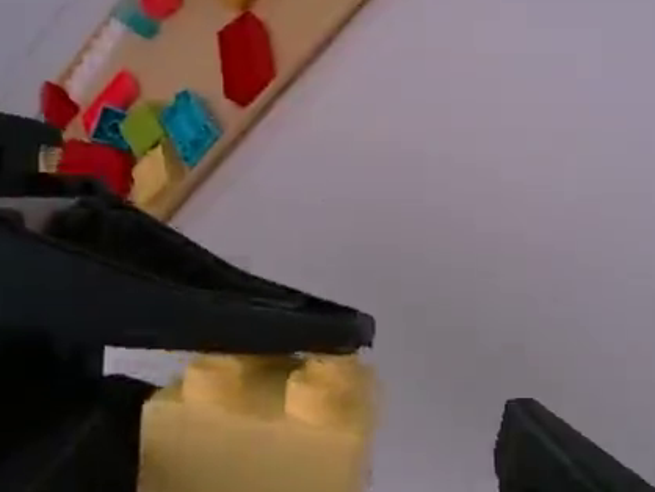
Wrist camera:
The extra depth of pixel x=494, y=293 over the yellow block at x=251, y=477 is 0.209 metres.
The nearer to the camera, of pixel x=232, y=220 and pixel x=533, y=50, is pixel x=533, y=50.
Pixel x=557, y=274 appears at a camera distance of 0.284 metres.
